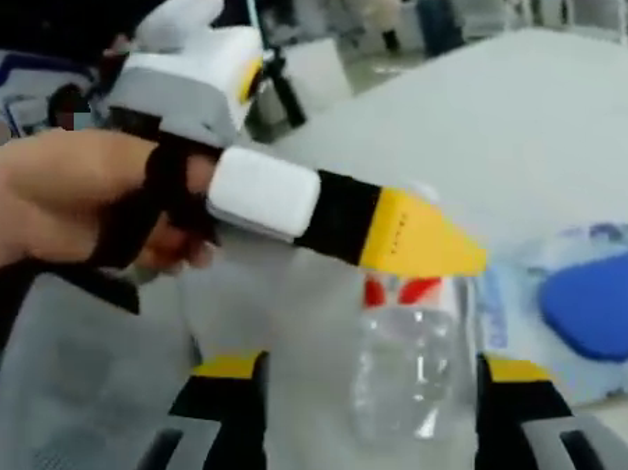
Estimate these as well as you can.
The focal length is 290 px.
Q: Estimate depth: pixel (365,164).
A: 336 millimetres.
Q: Find the distance between pixel (440,317) and the camera.
A: 126 millimetres.
Q: Is pixel (486,124) further back in the scene than pixel (177,109)? Yes or no?
A: Yes.
Q: What's the distance from my viewpoint to pixel (233,326)?
A: 242 millimetres.
Q: Can you estimate how far pixel (440,317) is from pixel (486,124)?
A: 293 millimetres.
Q: How much farther from the viewer is pixel (397,36) than pixel (404,220)?
A: 3497 millimetres.
Q: Now find how far pixel (233,326) is from pixel (177,109).
A: 188 millimetres.
Q: So how far is pixel (397,36) from pixel (365,164)?
A: 4482 millimetres.
